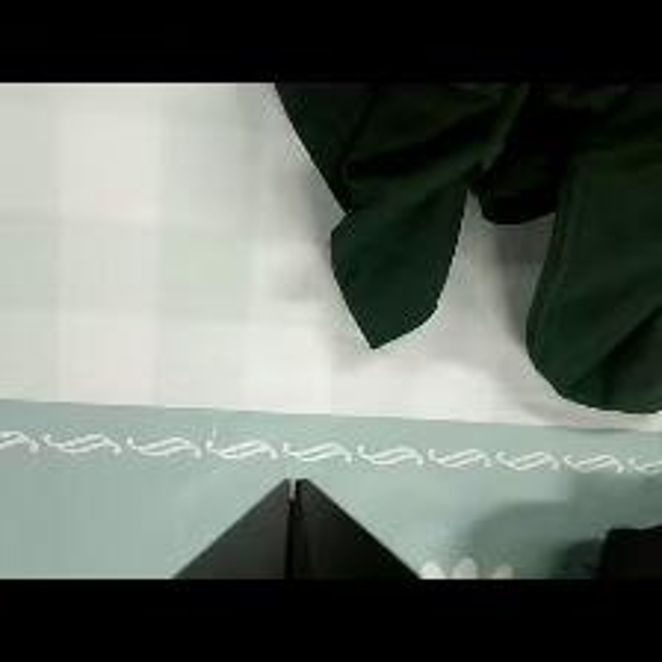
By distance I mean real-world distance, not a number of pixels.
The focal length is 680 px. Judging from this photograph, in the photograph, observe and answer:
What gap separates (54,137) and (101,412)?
4.69 inches

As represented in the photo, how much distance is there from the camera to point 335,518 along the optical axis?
162mm

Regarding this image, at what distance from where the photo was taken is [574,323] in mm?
309

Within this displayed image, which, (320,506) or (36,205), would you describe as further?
(36,205)

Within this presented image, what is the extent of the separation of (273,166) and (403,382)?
0.119 meters

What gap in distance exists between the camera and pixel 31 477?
0.309 metres

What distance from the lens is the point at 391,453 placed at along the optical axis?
33.9 cm

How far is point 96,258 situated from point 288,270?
3.30 inches

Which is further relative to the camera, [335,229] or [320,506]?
[335,229]

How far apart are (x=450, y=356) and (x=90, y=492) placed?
183mm

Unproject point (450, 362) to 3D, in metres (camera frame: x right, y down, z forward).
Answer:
(0.080, -0.003, 0.330)

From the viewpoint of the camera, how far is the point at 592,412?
0.350m

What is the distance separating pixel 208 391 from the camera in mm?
314

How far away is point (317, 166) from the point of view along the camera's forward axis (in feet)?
0.943

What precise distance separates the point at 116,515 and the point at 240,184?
0.164 m

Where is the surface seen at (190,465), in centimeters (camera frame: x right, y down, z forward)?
(-4.6, 4.7, 32.3)

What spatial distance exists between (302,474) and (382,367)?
6.5 centimetres

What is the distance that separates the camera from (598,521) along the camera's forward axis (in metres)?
0.368

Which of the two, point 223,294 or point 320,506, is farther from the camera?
point 223,294

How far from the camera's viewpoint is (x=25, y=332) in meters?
0.294

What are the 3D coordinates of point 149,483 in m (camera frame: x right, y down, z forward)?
(-0.066, 0.055, 0.321)
